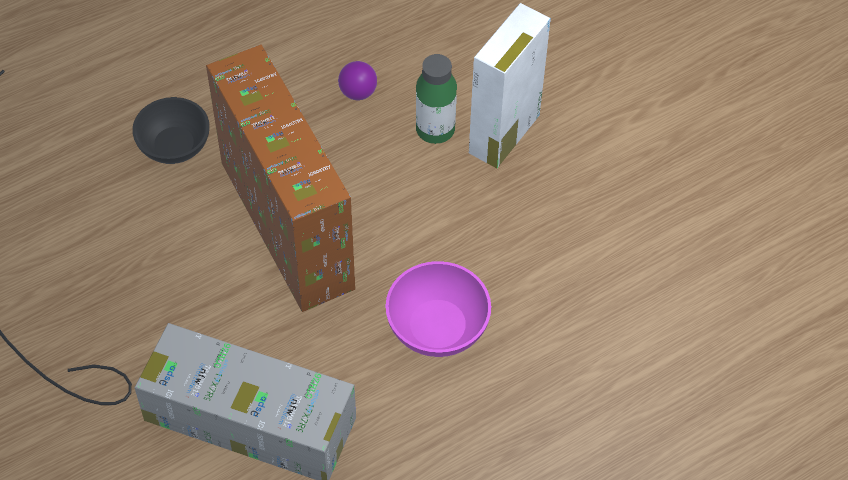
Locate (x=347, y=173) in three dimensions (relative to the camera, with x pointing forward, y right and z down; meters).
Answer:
(1.729, -0.080, -0.070)

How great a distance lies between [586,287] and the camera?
5.434ft

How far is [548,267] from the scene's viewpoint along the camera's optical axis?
166.9 cm

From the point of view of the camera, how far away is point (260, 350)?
1614 millimetres

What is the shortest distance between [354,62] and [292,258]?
0.285 m

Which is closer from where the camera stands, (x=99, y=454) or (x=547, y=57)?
(x=99, y=454)

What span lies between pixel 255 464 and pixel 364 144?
0.384m

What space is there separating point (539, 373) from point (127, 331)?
1.336ft

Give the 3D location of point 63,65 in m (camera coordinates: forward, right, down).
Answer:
(1.804, -0.395, -0.191)

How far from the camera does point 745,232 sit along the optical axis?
1.694m

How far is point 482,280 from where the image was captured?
1.660 m

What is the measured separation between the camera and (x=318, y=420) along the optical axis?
1.496m

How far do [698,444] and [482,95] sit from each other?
0.404 metres

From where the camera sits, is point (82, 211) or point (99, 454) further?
point (82, 211)

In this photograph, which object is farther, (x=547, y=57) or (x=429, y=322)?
(x=547, y=57)

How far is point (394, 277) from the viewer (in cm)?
166.1

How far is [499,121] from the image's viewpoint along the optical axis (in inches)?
65.57
